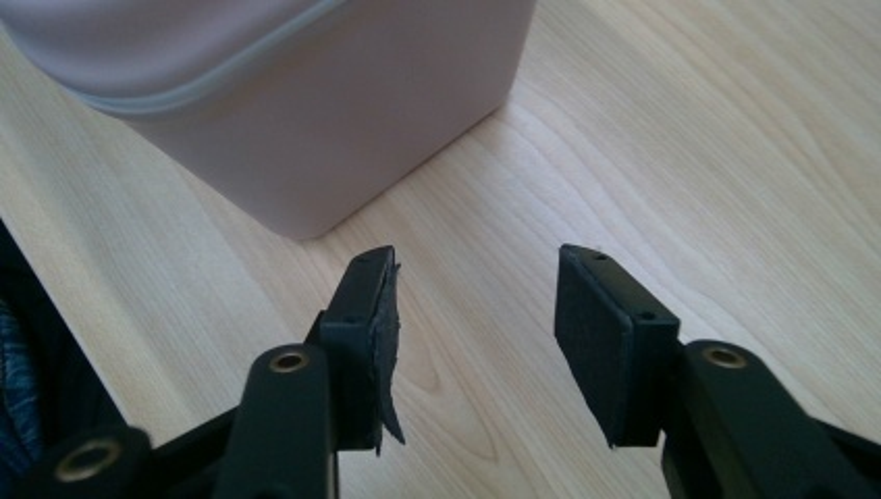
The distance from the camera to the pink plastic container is 131 mm.
